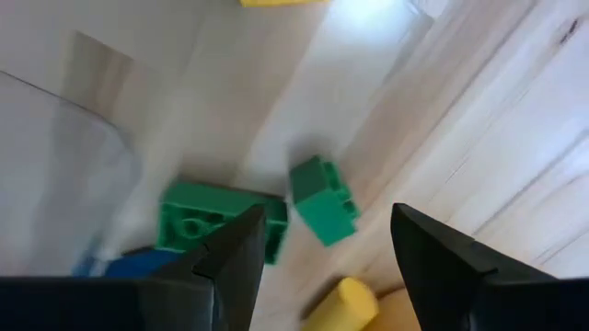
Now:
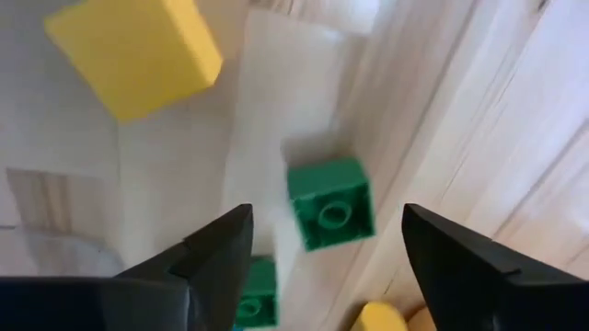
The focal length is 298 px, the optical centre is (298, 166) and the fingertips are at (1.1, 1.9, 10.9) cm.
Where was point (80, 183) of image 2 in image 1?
[140, 72]
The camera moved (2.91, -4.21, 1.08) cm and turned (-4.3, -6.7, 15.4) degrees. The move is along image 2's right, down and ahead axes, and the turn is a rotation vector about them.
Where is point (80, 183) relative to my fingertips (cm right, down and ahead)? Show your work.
In image 1: (140, 72)
Lens distortion: small
With the camera's turn undone = (140, 72) rotated by (4.3, 6.7, -15.4) degrees = (158, 93)
Shift in y = 93 - 183 = -90 px
Pixels from centre = 93 - 166 = -73 px
Depth = (focal length * move down - pixels from centre * move ahead) / shift = (298 * (-4.21) - (-73) * 1.08) / (-90) = (-1254.58 - (-78.84)) / (-90) = -1175.74 / (-90) = 13.1 cm
Right of the camera ≈ -9.8 cm
Down from the camera ≈ 0.7 cm
Offset = (right, down, depth) - fingertips = (-9.8, 0.7, 13.1) - (1.1, 1.9, 10.9) = (-10.9, -1.2, 2.2) cm
Between the fingers? no
